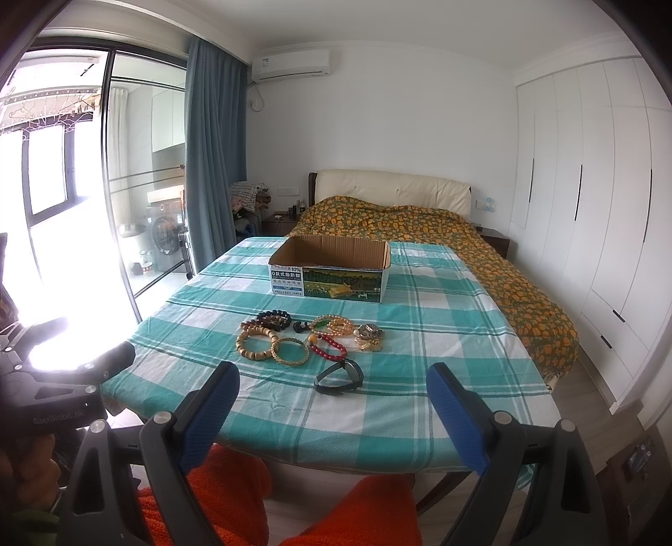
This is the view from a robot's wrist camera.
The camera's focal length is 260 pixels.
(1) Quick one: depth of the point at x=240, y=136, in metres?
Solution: 2.398 metres from the camera.
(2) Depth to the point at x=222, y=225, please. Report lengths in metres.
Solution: 2.051 metres, roughly.
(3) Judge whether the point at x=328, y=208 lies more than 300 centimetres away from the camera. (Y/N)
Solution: N
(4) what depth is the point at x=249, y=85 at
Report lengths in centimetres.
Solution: 215.2 centimetres from the camera.
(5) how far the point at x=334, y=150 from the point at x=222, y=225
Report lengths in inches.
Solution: Estimated: 55.1 inches.
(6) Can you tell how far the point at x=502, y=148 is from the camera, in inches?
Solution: Somewhere near 82.4 inches.
